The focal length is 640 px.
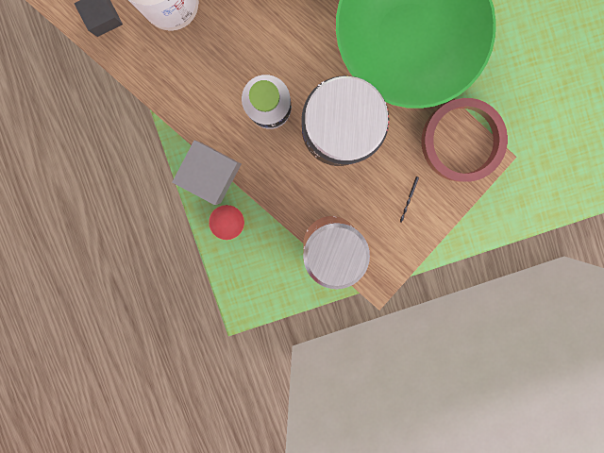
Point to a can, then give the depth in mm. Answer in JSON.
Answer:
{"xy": [335, 253], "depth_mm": 630}

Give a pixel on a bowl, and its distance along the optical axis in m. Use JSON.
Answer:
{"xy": [416, 46], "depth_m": 0.730}

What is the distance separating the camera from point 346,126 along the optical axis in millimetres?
600

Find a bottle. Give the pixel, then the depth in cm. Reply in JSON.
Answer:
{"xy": [267, 101], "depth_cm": 63.5}

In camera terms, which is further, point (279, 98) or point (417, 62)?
point (417, 62)

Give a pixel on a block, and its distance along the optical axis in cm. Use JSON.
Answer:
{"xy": [207, 173], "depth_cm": 69.5}

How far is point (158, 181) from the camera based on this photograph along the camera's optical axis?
153.4cm

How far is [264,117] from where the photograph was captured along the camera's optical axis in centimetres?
65.9

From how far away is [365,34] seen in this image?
2.382ft

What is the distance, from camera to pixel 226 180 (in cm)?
69.5

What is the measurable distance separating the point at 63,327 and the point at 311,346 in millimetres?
597

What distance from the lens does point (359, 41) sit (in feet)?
2.366

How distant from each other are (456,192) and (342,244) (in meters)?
0.194

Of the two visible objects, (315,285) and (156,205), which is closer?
(315,285)

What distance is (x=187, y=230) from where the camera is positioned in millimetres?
1543

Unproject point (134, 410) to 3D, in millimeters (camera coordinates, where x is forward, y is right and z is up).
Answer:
(1577, -406, -446)

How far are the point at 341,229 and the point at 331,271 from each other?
1.66 inches

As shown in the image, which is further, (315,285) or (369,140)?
(315,285)

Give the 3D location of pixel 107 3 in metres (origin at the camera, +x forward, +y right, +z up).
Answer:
(0.700, -0.209, 0.240)

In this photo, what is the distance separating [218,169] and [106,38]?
8.03 inches

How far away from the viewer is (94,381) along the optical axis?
157.2 cm
